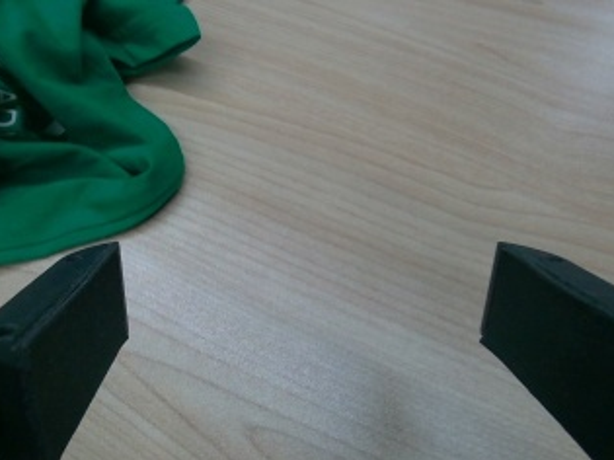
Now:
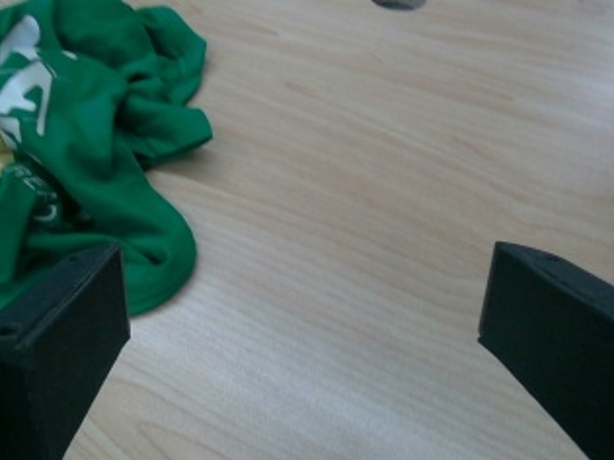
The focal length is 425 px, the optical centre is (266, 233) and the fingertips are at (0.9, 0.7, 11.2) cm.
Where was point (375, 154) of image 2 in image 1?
[387, 62]
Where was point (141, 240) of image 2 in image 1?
[118, 151]
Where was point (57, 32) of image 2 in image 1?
out of view
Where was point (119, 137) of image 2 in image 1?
[91, 37]
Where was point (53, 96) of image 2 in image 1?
out of view
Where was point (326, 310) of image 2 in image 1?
[337, 226]
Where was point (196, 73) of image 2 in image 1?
out of view
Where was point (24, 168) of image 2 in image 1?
out of view
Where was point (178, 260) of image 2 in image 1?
[161, 170]
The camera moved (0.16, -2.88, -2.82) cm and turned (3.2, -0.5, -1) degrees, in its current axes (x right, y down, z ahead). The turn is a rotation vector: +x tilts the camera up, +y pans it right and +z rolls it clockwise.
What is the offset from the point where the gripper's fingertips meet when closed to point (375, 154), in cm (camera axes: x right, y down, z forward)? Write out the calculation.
Match in image 1: (387, 62)
Lens distortion: small
Without the rotation = (387, 62) rotated by (-3.2, 0.5, 1) degrees = (391, 91)
Shift in y = 91 − 154 = -63 px
Pixels from centre = 91 − 233 = -142 px
Depth = (focal length × move down − pixels from centre × move ahead) ÷ shift = (425 × (-2.88) − (-142) × (-2.82)) ÷ (-63) = (-1224 − 400.44) ÷ (-63) = -1624.44 ÷ (-63) = 25.8 cm
Right of the camera = (x − centre x) × depth ÷ focal length = (375 − 266) × 25.8 ÷ 425 = 6.6 cm
Down from the camera = (y − centre y) × depth ÷ focal length = (154 − 233) × 25.8 ÷ 425 = -4.8 cm
From the fingertips = (right, down, depth) − fingertips = (6.6, -4.8, 25.8) − (0.9, 0.7, 11.2) = (5.7, -5.5, 14.6) cm
Is that point where the fingertips would close? no
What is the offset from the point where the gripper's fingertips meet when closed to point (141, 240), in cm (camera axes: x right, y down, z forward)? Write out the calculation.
Match in image 1: (118, 151)
Lens distortion: small
Without the rotation = (118, 151) rotated by (-3.2, 0.5, 1) degrees = (125, 173)
Shift in y = 173 − 240 = -67 px
Pixels from centre = 173 − 233 = -60 px
Depth = (focal length × move down − pixels from centre × move ahead) ÷ shift = (425 × (-2.88) − (-60) × (-2.82)) ÷ (-67) = (-1224 − 169.2) ÷ (-67) = -1393.2 ÷ (-67) = 20.8 cm
Right of the camera = (x − centre x) × depth ÷ focal length = (141 − 266) × 20.8 ÷ 425 = -6.1 cm
Down from the camera = (y − centre y) × depth ÷ focal length = (240 − 233) × 20.8 ÷ 425 = 0.3 cm
From the fingertips = (right, down, depth) − fingertips = (-6.1, 0.3, 20.8) − (0.9, 0.7, 11.2) = (-7.0, -0.4, 9.6) cm
Is that point where the fingertips would close? no
